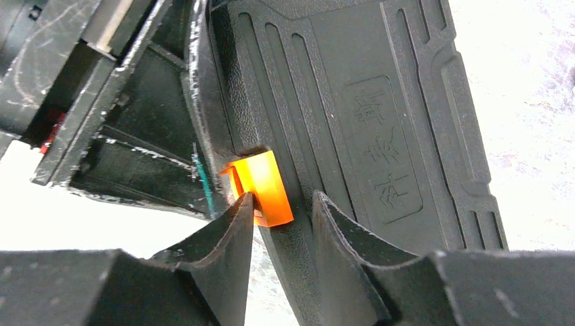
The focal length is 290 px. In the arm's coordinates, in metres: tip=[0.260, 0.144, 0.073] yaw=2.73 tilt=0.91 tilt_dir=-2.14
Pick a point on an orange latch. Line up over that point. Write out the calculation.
Orange latch: at (252, 172)
Where the gripper would land: (283, 197)
Offset right in the picture ≈ -0.015 m
Offset up in the picture ≈ 0.013 m
Picture right, in the arm's axes = (cos(yaw), sin(yaw)) = (cos(2.73), sin(2.73)) = (-0.916, 0.400)
Picture up, in the arm's axes = (-sin(yaw), cos(yaw)) = (-0.400, -0.916)
Move = offset right * picture right + offset up * picture up = -0.015 * (-0.916, 0.400) + 0.013 * (-0.400, -0.916) = (0.009, -0.018) m
Target = tip + move = (0.260, 0.144) + (0.009, -0.018) = (0.269, 0.126) m
Length of the move = sqrt(0.009^2 + (-0.018)^2) = 0.02012 m
Already lined up (within 0.02 m)? 0.02012 >= 0.02, so no
